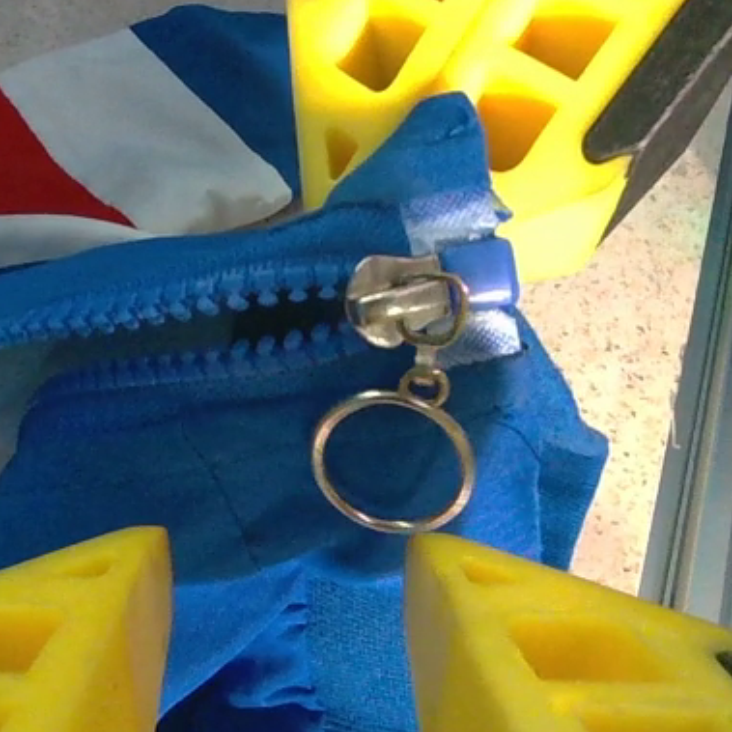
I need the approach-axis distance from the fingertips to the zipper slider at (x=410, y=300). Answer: Looks like 1.1 cm.
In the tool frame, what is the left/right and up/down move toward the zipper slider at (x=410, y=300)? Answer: 1.4 cm to the right and 3.2 cm up, roughly.
